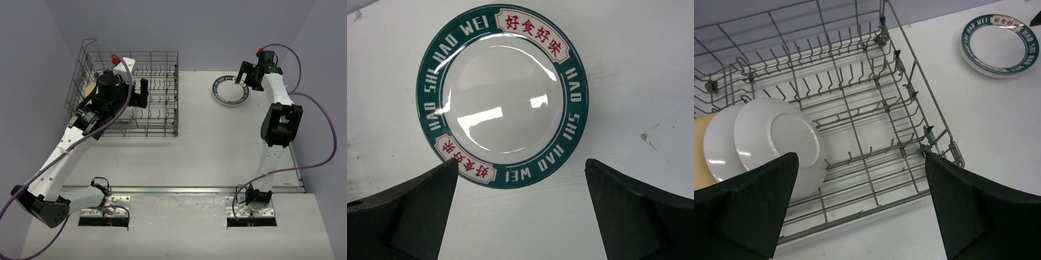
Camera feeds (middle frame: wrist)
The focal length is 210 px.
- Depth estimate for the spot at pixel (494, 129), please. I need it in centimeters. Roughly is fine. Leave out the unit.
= 27
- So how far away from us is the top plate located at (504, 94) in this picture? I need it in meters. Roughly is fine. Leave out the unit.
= 0.26
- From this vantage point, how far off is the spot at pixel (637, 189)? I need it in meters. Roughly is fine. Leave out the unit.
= 0.09
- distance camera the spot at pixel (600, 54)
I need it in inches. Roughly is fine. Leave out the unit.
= 9
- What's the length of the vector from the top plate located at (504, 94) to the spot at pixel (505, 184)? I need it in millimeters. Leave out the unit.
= 106
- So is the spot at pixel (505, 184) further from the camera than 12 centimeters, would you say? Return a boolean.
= true
